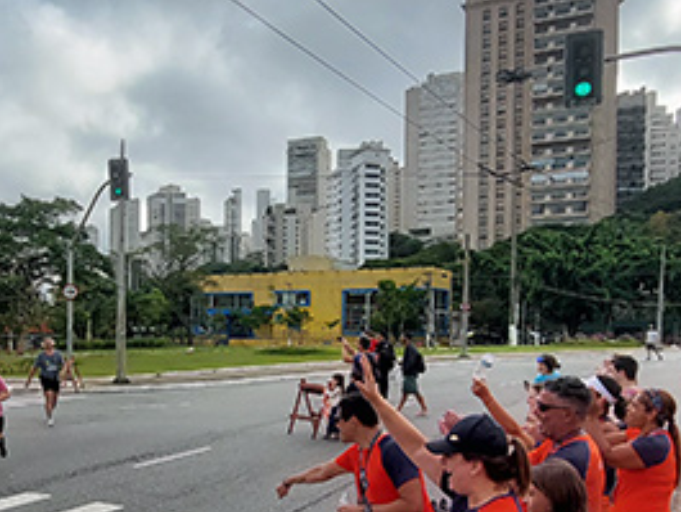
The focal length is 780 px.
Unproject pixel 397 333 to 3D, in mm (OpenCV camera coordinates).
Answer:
(4620, 7314, 73812)

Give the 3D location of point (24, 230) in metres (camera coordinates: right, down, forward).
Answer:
(-19.61, -1.74, 46.10)

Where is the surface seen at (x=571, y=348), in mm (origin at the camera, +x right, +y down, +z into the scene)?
(17726, 7877, 67741)

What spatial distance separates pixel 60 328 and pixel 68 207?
880 cm

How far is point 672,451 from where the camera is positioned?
5.03 meters

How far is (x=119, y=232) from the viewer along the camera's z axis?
74.6ft

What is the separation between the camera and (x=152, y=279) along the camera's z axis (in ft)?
252

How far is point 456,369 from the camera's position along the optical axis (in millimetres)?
36356

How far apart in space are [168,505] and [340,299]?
71799mm

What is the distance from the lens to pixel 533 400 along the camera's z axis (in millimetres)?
4674

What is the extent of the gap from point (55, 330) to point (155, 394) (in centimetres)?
2458

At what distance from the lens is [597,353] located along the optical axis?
55485 millimetres

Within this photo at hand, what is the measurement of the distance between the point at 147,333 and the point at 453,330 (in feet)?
103

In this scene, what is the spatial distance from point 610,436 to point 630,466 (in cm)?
79

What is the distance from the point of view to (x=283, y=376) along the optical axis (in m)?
30.5

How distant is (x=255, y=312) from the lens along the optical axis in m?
70.7

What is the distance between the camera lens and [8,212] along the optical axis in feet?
151

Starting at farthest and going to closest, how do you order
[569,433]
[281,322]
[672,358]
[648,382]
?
[281,322] > [672,358] > [648,382] > [569,433]

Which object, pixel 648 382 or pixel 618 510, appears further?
pixel 648 382

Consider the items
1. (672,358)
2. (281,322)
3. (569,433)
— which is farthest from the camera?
(281,322)

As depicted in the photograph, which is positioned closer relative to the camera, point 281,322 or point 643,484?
point 643,484

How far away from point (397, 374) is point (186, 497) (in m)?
22.6

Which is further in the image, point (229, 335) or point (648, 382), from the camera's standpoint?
point (229, 335)
